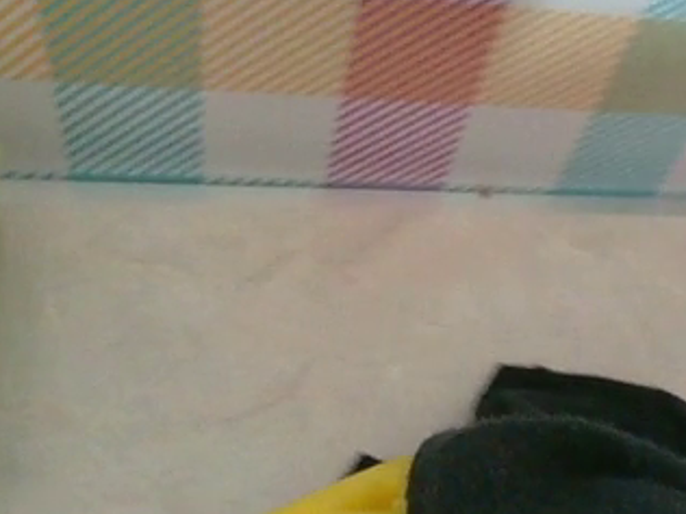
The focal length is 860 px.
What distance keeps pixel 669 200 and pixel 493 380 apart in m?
0.240

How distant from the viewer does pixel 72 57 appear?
1.664 feet

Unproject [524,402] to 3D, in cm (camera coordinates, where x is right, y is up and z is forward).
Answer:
(11.2, -8.9, 52.6)

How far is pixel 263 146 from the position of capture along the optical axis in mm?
584

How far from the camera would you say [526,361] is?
0.552 metres

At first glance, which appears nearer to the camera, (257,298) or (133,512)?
(133,512)

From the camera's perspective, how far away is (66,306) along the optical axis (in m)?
0.535

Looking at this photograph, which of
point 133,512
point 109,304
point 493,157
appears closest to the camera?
point 133,512

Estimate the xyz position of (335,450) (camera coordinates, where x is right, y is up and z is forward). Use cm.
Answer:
(-0.3, -11.1, 50.8)

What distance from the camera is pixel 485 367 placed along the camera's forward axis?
54.6 cm

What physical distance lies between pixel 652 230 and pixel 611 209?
3.6 cm

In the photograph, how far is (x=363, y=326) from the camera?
551mm

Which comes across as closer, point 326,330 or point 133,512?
point 133,512

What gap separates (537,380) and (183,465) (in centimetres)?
21.8

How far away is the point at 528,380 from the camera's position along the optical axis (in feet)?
1.767

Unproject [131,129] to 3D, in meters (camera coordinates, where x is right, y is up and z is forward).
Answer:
(-0.135, 0.084, 0.562)

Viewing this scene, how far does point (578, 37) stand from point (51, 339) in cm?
36.5

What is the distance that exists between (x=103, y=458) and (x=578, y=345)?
0.299 m

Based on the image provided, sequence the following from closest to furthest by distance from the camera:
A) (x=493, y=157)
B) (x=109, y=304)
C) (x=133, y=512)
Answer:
(x=133, y=512), (x=109, y=304), (x=493, y=157)

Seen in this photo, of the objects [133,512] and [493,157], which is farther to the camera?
[493,157]

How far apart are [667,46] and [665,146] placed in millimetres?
107

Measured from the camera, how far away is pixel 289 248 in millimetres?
575

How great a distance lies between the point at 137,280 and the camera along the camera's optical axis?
54.9 cm
